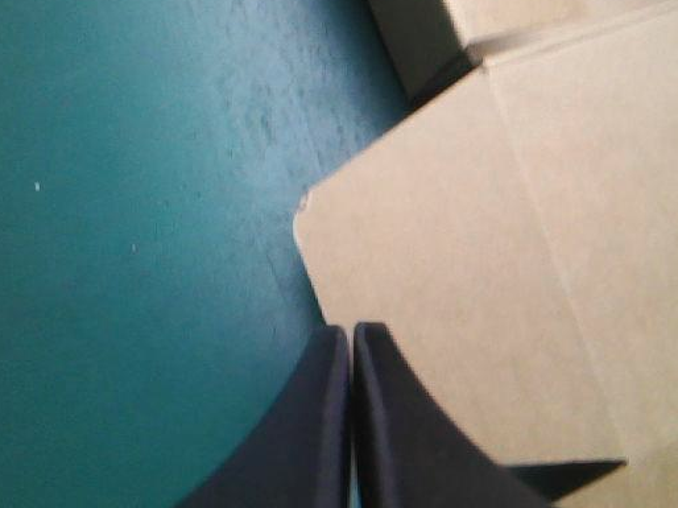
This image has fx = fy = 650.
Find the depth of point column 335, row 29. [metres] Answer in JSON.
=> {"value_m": 0.359}
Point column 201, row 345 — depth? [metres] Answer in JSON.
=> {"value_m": 0.327}
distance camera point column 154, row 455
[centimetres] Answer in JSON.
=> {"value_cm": 31.8}
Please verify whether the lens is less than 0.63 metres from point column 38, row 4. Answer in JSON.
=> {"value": true}
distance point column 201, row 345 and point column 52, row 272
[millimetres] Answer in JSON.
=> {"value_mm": 81}
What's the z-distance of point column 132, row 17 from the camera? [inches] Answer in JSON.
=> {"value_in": 13.7}
